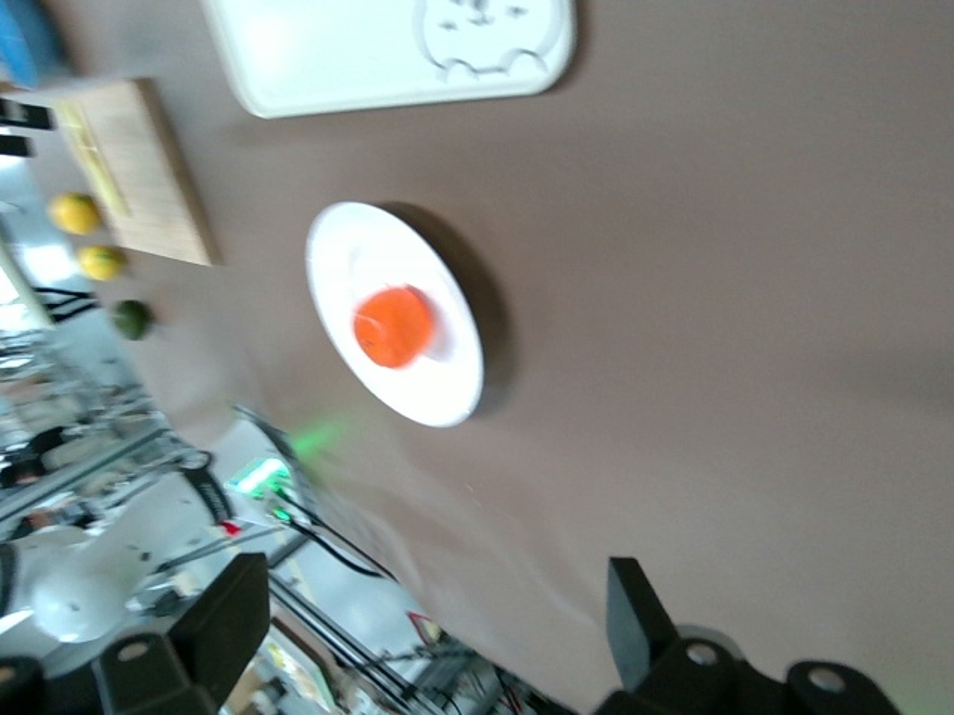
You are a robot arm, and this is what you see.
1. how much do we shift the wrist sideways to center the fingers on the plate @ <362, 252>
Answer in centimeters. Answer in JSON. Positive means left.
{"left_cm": 9}
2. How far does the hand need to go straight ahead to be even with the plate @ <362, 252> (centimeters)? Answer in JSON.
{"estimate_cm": 39}
